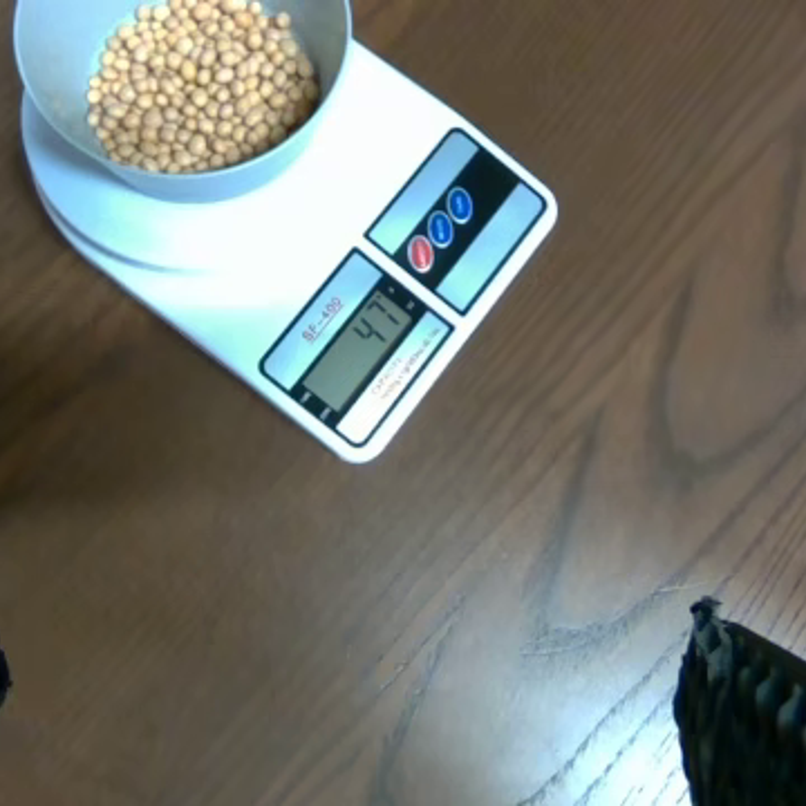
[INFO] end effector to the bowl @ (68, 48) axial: 0.239 meters
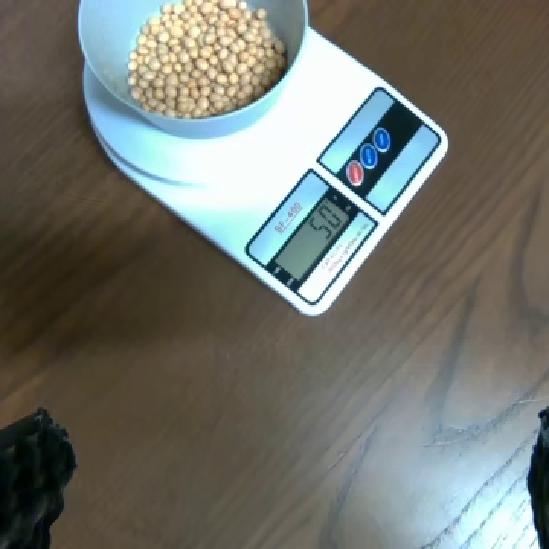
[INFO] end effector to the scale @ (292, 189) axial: 0.228 meters
